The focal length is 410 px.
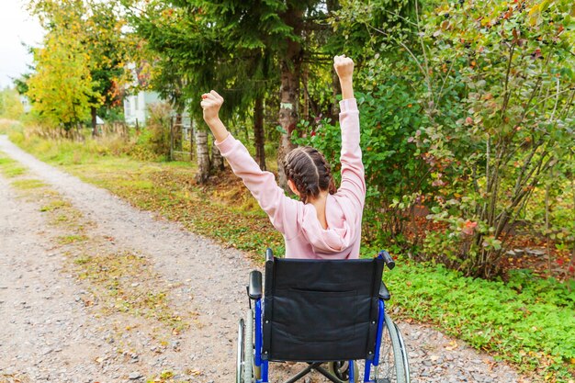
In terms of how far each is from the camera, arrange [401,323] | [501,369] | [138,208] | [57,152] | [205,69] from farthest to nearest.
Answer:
[57,152] → [138,208] → [205,69] → [401,323] → [501,369]

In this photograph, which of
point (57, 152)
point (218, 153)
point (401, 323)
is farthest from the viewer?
point (57, 152)

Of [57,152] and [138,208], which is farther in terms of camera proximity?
[57,152]

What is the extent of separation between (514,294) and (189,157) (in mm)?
13886

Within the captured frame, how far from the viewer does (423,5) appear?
208 inches

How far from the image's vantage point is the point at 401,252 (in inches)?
208

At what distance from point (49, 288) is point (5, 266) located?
3.98ft

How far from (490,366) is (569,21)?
2.46 m

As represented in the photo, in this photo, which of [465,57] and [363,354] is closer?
[363,354]

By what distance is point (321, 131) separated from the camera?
496cm

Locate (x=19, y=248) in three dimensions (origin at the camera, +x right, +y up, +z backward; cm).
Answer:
(-394, -84, -606)

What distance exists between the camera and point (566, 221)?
13.5 ft

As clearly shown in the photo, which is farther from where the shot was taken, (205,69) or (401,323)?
(205,69)

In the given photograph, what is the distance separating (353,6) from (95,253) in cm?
469

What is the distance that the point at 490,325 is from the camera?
3.43m

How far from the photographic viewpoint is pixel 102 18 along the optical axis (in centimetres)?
1082

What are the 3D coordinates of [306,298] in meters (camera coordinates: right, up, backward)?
(0.09, -0.52, -2.01)

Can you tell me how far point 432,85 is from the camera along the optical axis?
452 cm

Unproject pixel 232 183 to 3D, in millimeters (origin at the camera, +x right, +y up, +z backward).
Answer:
(-1414, 214, -10656)

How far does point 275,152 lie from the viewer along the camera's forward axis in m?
14.7

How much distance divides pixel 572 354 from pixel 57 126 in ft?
77.7

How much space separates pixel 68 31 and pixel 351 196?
11.9 m

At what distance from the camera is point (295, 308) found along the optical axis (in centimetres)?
202
